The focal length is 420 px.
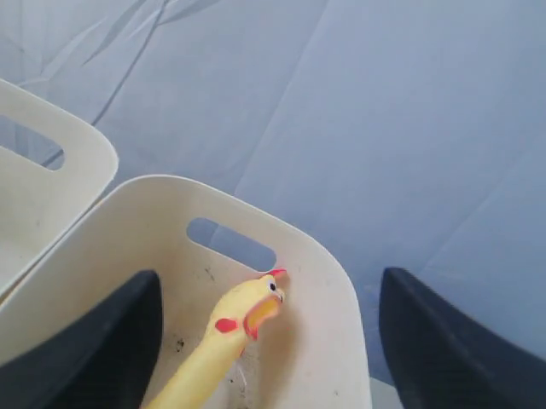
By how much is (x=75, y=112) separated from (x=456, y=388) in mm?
482

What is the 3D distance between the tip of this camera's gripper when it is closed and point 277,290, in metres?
0.21

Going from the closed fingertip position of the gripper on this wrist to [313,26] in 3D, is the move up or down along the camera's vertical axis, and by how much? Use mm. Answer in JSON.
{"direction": "up", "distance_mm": 179}

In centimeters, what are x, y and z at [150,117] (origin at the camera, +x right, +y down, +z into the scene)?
(-13.2, -7.6, 46.1)

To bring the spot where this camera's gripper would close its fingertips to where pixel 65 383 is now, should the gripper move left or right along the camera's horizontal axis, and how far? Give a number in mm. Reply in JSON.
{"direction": "left", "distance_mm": 32}

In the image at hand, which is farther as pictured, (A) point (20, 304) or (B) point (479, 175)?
(B) point (479, 175)

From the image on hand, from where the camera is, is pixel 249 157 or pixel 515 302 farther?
pixel 515 302

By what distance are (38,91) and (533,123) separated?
1.682ft

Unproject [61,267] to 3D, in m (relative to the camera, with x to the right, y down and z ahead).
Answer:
(-0.107, 0.042, 0.216)

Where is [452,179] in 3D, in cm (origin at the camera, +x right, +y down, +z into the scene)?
(19.2, -0.7, 44.9)

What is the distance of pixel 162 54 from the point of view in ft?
1.39

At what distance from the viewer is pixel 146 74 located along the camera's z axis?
438 millimetres

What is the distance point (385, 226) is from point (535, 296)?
207 mm

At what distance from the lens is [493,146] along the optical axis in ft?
1.40

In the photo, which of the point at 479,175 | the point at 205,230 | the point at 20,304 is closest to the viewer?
the point at 20,304

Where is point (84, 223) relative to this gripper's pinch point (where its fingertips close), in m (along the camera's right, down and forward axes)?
(-0.100, -0.012, 0.108)

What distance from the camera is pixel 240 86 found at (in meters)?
0.43

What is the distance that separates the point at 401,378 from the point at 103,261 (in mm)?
202

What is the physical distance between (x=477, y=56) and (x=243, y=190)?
27.3cm

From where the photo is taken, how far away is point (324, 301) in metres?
0.30

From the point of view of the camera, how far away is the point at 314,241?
0.32 metres

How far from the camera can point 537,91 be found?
393 millimetres

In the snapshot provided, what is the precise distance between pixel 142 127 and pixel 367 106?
0.24 meters

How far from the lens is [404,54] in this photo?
0.39 metres

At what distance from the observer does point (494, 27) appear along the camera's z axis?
0.37 metres

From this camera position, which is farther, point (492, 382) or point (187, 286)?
point (187, 286)

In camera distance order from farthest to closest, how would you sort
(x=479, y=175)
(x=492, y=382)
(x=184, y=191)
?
(x=479, y=175) > (x=184, y=191) > (x=492, y=382)
